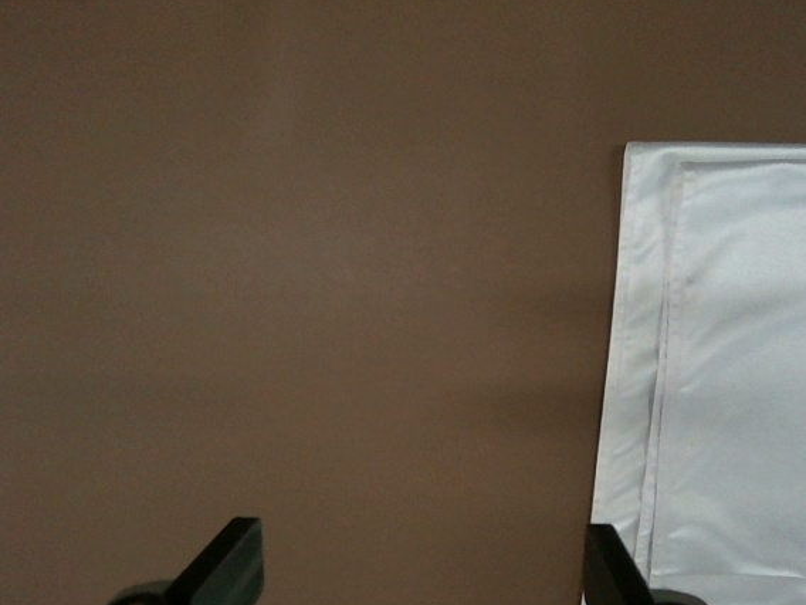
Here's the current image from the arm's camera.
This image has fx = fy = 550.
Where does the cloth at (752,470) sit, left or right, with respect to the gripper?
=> right
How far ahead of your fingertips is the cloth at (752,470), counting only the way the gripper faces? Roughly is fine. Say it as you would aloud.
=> thirty centimetres
